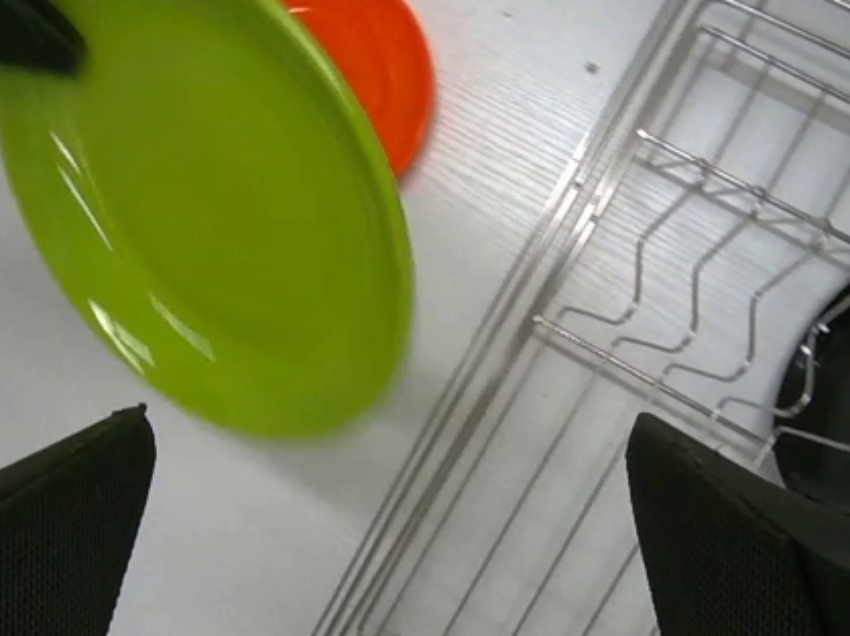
Horizontal move in the image needed to bring the yellow-green plate at pixel (202, 181) to the orange plate at pixel (365, 25): right.
the on-screen vertical direction for getting the yellow-green plate at pixel (202, 181) to the orange plate at pixel (365, 25) is up
To reach the dish rack at pixel (824, 104), the orange plate at pixel (365, 25) would have to move horizontally in the image, toward the right.
